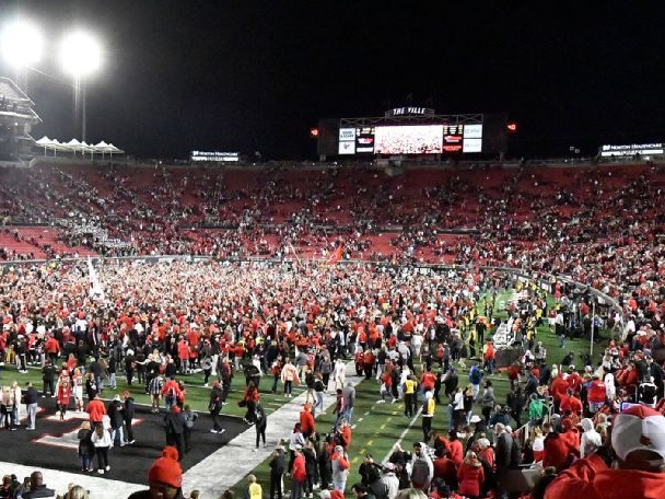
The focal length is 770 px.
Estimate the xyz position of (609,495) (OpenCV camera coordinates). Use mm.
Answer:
(990, 897, 2954)

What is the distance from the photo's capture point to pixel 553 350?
2679 centimetres

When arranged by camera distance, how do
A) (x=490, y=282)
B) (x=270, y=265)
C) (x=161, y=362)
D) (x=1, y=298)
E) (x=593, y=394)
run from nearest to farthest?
1. (x=593, y=394)
2. (x=161, y=362)
3. (x=1, y=298)
4. (x=490, y=282)
5. (x=270, y=265)

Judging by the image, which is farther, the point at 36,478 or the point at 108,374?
the point at 108,374

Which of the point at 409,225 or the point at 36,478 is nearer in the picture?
the point at 36,478

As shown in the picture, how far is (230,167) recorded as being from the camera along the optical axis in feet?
248

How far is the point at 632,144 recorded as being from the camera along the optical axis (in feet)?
234

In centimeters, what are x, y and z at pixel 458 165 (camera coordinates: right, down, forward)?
(1105, -752, 7216)

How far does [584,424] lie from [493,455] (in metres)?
1.46

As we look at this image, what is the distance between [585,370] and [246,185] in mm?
53120

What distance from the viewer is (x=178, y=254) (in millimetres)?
56759

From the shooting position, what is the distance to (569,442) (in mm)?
10354

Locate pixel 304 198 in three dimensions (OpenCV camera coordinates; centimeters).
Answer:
(-271, -457, 6968)

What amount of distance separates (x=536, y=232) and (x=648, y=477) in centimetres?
5517

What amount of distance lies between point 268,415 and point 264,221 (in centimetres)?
4776

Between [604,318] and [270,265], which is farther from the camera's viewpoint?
[270,265]

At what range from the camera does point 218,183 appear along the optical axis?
72882 mm

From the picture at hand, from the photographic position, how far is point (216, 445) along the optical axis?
612 inches

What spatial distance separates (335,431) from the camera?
13.8 metres

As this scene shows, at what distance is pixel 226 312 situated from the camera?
82.0 ft

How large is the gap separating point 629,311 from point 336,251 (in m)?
34.5

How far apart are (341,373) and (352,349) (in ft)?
17.6

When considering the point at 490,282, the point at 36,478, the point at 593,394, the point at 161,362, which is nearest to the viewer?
the point at 36,478
